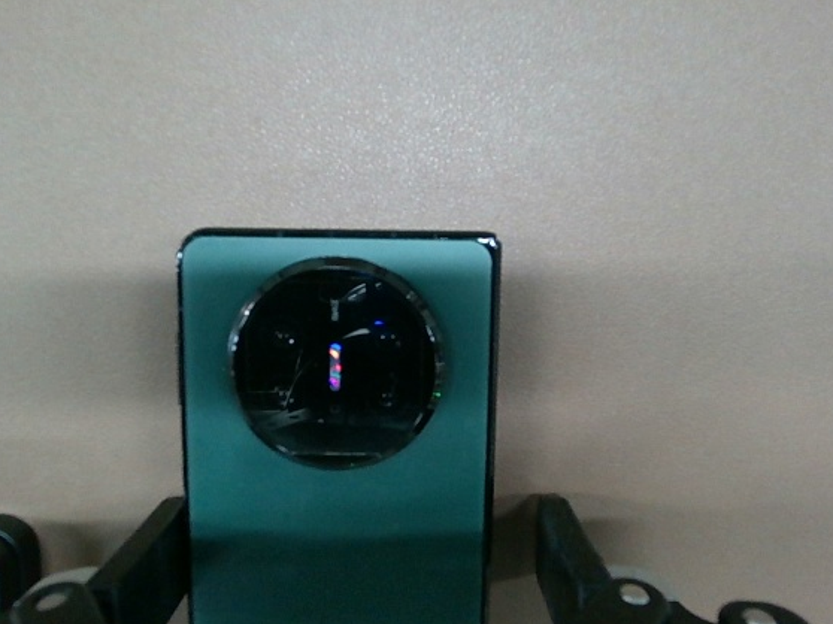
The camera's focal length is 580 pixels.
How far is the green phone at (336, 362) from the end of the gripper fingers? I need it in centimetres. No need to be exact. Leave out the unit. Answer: 6
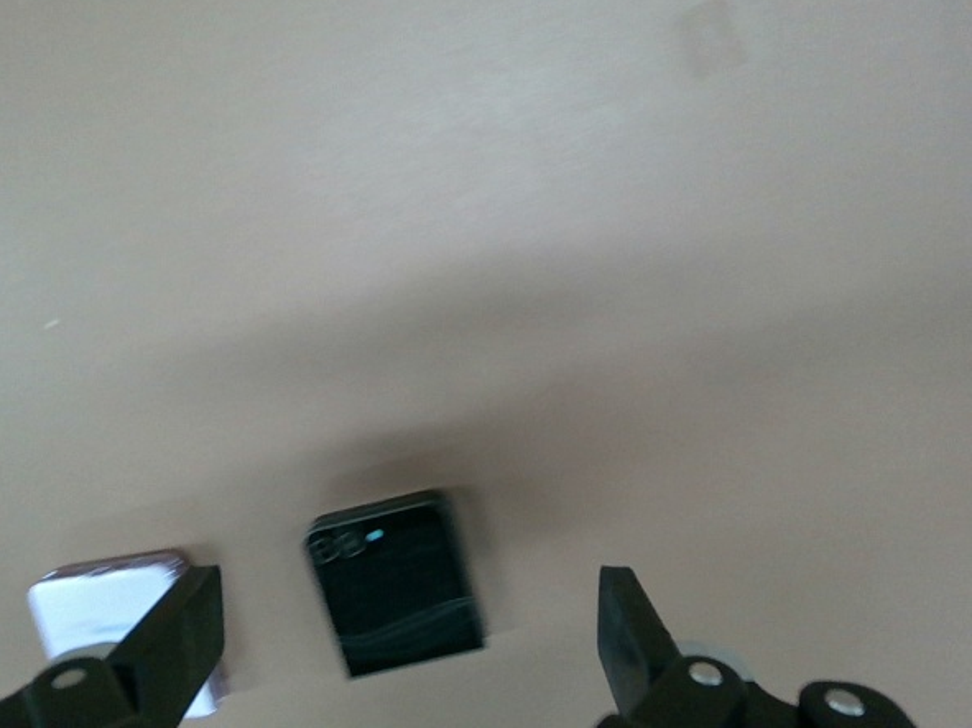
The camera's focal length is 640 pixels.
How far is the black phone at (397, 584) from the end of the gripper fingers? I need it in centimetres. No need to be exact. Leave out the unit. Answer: 15
